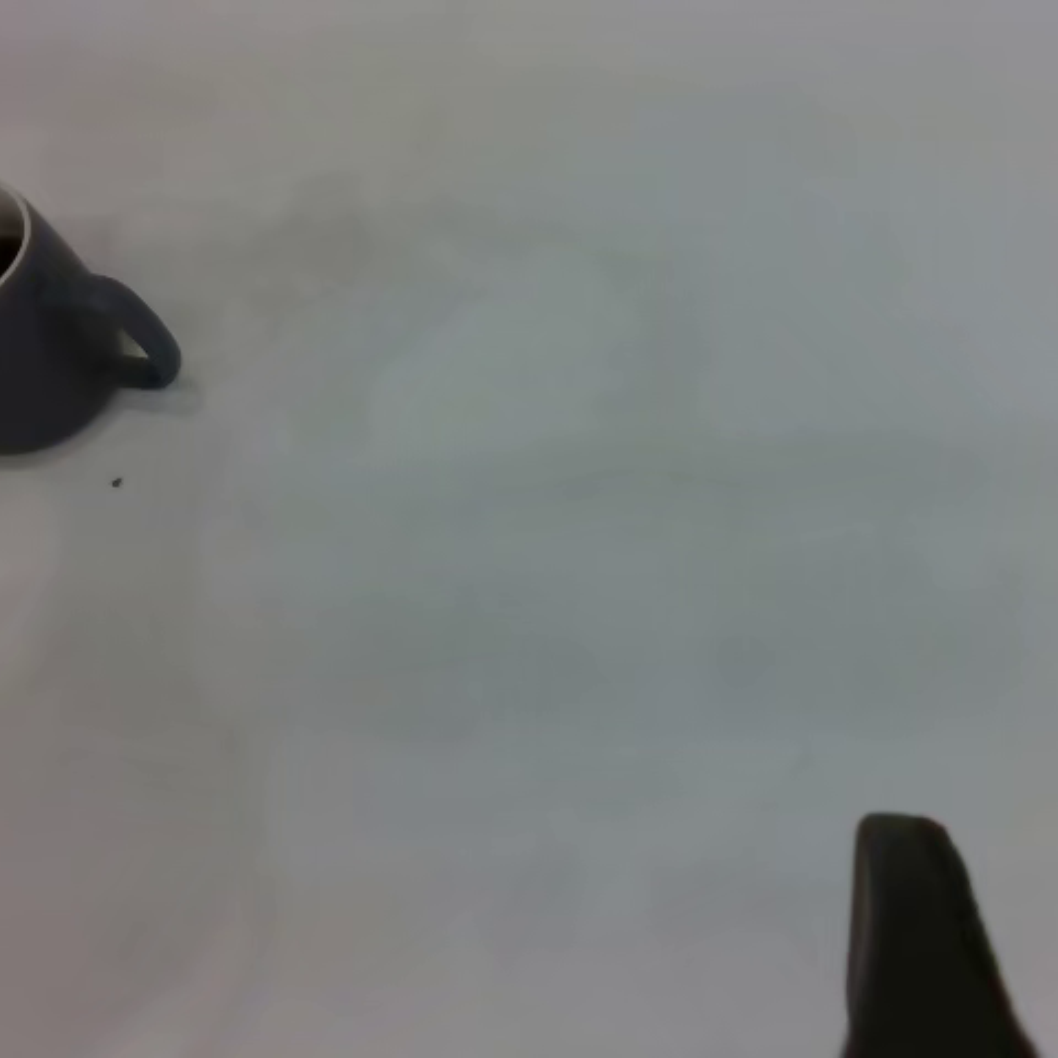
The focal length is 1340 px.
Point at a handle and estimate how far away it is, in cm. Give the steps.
Position in the image: (102, 296)
Edges: (94, 276), (162, 386)
Size in the image = sqrt((162 - 94)^2 + (386 - 276)^2) = 129 px
Physical size ≈ 4.9 cm
Depth = focal length * physical size / size in the image = 1340 * 4.9 / 129 = 50.9 cm
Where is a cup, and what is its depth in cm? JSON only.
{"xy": [29, 358], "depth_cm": 47.2}
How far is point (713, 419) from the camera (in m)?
0.499
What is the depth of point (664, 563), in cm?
47.0
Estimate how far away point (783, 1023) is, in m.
0.394
